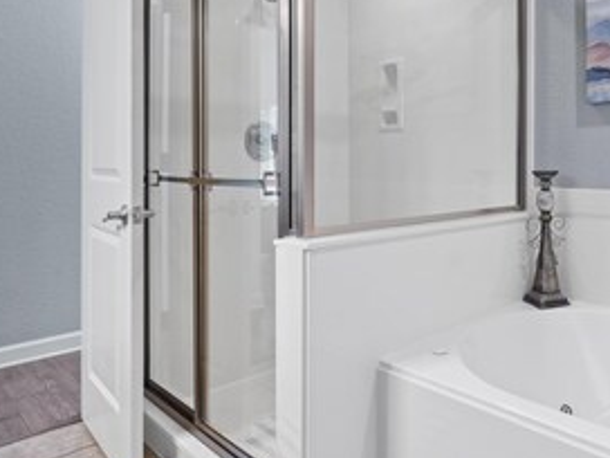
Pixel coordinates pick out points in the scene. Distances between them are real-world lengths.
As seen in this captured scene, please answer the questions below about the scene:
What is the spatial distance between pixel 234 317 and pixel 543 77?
58.0 inches

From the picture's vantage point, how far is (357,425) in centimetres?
155

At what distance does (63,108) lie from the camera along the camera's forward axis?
3.45m

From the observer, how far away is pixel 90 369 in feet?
8.15

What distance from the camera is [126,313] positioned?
80.6 inches

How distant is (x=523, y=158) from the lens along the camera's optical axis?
204 centimetres

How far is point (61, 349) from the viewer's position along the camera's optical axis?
3.57 metres

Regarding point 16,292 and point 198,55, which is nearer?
point 198,55

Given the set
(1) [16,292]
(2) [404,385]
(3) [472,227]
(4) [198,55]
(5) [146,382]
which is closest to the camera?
(2) [404,385]

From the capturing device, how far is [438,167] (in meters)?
2.04

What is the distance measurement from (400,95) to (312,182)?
2.75 ft

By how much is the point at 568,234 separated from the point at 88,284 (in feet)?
6.15

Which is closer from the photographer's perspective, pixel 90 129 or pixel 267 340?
pixel 267 340

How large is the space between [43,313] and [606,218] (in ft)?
9.71

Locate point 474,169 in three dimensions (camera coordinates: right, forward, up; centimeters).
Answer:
(66, 205, 23)

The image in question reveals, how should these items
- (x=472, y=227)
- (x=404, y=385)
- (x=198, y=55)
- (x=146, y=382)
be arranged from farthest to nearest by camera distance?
(x=146, y=382)
(x=198, y=55)
(x=472, y=227)
(x=404, y=385)

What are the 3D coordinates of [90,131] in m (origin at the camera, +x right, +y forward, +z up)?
(-0.76, 2.41, 0.39)

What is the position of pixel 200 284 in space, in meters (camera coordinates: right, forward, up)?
(-0.33, 2.21, -0.19)

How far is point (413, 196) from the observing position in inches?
74.6

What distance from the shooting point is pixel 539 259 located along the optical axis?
1927 mm

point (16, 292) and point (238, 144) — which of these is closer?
point (238, 144)

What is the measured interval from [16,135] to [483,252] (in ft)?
8.52

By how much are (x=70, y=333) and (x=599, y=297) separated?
113 inches
